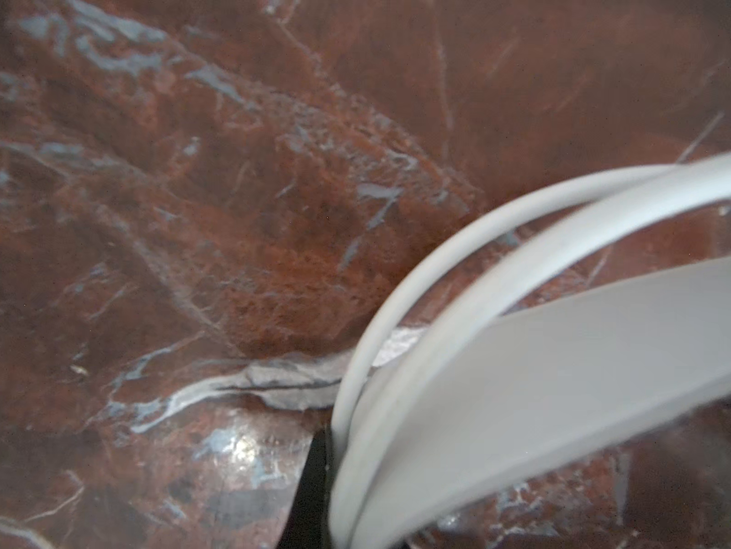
> How far are the spot at 613,245 and the spot at 29,129 from each other? Measure in cm. Roughly is fine. Spell it out.
Seventeen centimetres
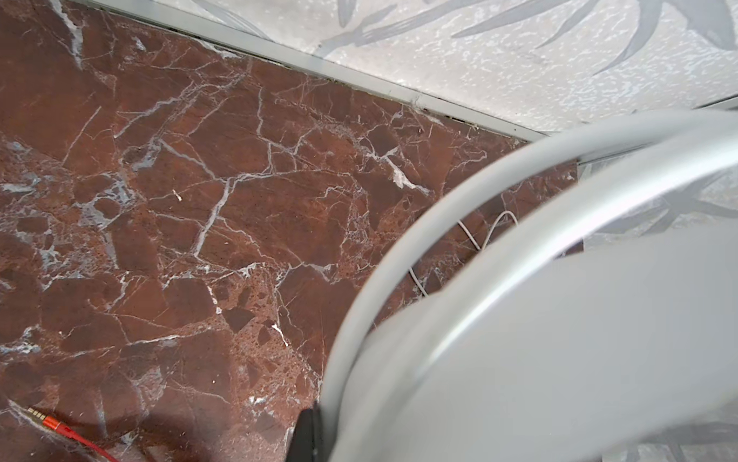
> How far are the spot at 96,460 and the spot at 709,82 from each other? Measure in cm. Roughly is fine. Spell it out.
Eighty-seven centimetres
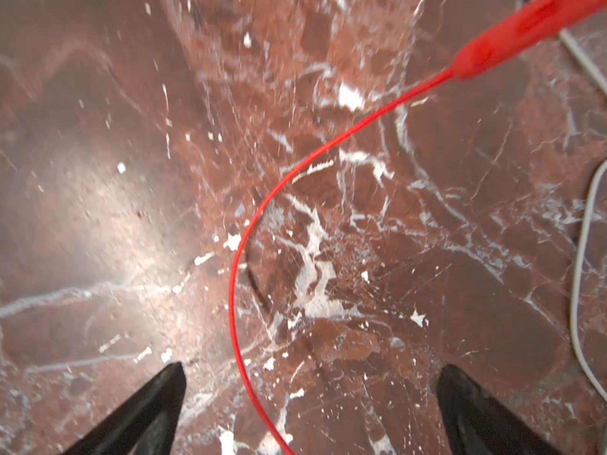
> How far are the spot at 401,34 and the spot at 214,391 from each other? Measure in cm. Roughly is fine. Spell it out.
Twenty-seven centimetres
